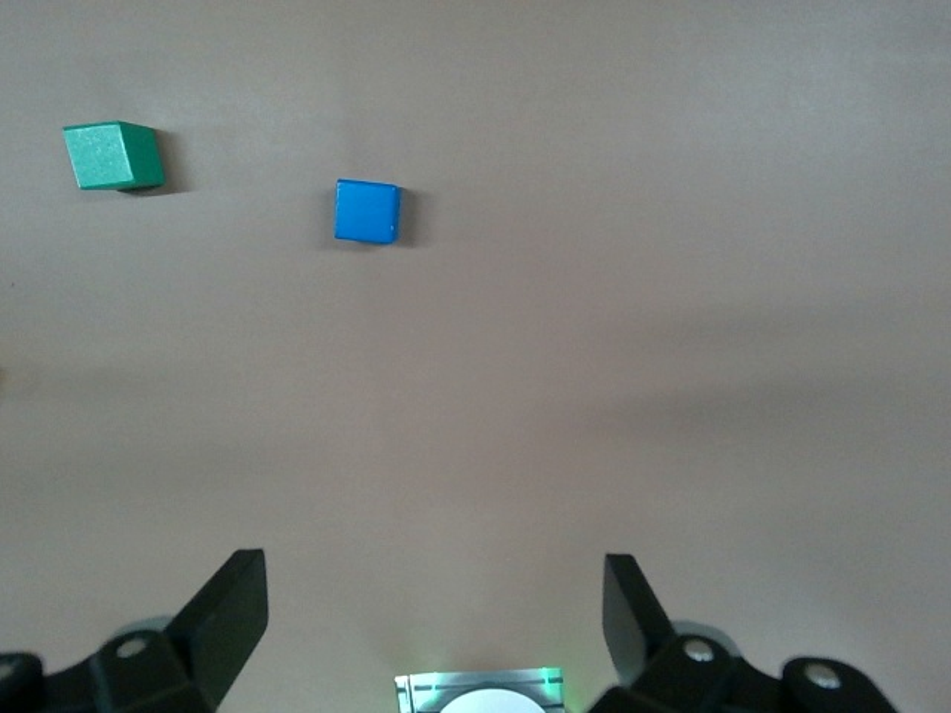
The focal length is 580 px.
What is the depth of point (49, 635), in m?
0.643
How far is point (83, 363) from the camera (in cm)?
56.2
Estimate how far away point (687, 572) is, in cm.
63.0
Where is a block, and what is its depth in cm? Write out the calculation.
Location: (113, 155)
Edge pixels: (110, 123), (117, 189)
Apparent size = √((117 - 110)² + (189 - 123)²) = 66 px
Actual size ≈ 5.1 cm
Distance = focal length · actual size / apparent size = 580 · 5.1 / 66 = 44.8 cm
